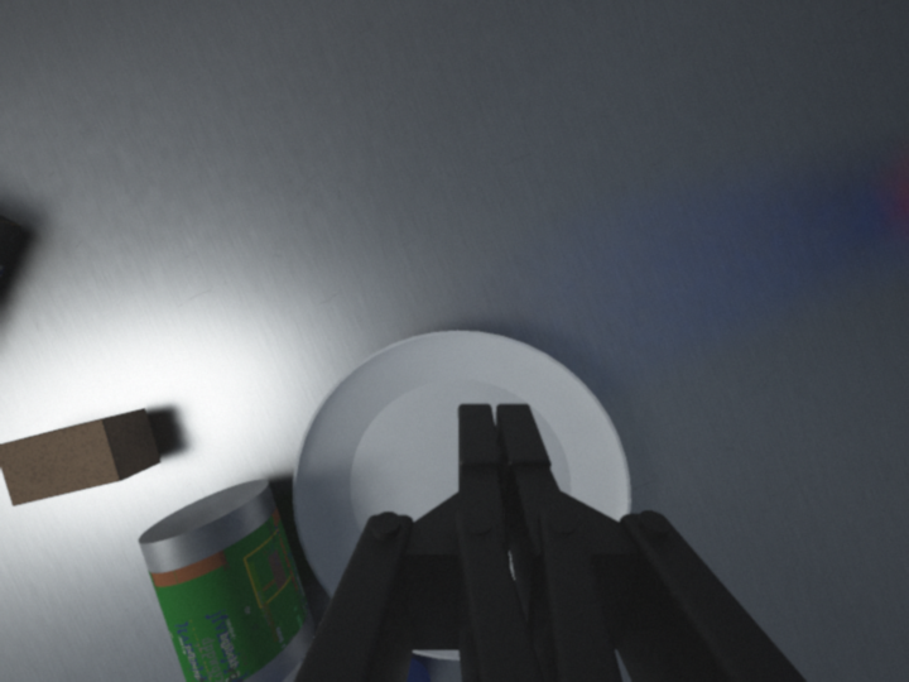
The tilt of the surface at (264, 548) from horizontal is 75°.
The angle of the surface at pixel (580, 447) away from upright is 69°.
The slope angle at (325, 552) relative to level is 27°.
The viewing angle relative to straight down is 4°.
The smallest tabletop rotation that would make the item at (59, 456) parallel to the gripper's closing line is 13°.
